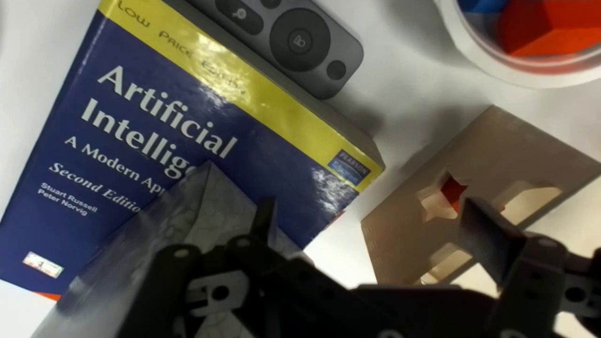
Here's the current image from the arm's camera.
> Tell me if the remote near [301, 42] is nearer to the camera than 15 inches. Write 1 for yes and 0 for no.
1
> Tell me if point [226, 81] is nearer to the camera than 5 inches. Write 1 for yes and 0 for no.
0
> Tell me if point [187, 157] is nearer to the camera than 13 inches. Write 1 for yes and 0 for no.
1
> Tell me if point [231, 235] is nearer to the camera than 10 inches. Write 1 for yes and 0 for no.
1
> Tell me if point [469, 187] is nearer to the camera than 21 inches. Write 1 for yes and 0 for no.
1
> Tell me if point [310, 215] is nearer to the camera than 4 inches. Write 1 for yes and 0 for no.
0
